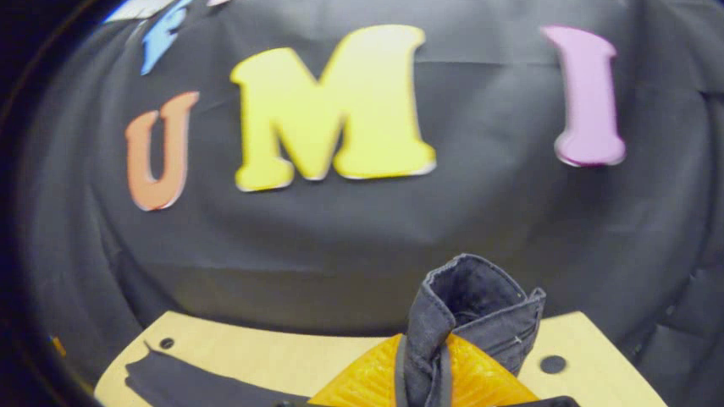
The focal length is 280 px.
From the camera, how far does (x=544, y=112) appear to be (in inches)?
14.30

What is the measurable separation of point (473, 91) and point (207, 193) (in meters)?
0.560

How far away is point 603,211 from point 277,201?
0.638m

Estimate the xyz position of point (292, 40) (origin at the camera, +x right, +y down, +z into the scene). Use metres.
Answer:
(-0.153, -0.352, 0.422)

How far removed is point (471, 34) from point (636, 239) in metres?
0.616

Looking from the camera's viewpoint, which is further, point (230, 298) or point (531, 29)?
point (230, 298)

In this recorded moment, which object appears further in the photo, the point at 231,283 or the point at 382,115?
the point at 231,283

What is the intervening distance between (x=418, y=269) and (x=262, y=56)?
1.869 ft

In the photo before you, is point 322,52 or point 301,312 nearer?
point 322,52

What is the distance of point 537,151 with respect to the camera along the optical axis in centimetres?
38.2

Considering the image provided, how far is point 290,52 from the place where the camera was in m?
0.428

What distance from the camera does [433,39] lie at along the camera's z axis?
1.222 ft

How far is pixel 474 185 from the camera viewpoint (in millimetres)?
419

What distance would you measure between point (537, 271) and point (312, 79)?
0.597 meters

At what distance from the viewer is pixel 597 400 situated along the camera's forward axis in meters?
0.177

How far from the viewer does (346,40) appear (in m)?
0.402

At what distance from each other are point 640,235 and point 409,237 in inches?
21.69

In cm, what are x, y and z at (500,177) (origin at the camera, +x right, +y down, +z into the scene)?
(22.7, -5.3, 40.6)

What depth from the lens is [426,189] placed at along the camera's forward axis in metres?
0.436

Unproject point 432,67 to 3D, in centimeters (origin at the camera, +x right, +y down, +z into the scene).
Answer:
(10.2, -25.8, 38.7)

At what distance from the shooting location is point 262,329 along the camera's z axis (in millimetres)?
578
